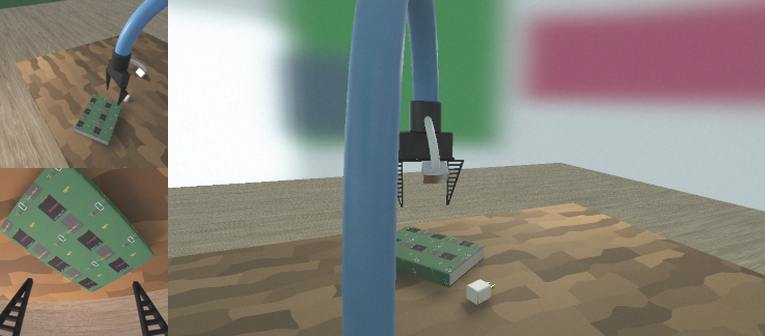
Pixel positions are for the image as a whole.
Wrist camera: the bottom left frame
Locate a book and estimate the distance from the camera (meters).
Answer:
(75, 228), 0.216 meters

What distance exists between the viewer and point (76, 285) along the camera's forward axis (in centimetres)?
35.0

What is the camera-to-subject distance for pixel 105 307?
1.93 m

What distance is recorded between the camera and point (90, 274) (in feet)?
0.92

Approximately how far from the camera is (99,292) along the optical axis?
36.8 cm

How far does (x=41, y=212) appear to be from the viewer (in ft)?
0.66

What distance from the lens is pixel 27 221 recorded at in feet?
0.69

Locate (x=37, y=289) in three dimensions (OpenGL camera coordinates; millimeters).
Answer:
(-116, -96, -369)

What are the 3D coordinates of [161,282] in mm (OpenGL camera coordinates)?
(189, -78, -345)

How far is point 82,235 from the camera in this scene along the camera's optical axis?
22.4 centimetres

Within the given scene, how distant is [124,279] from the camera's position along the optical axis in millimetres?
336
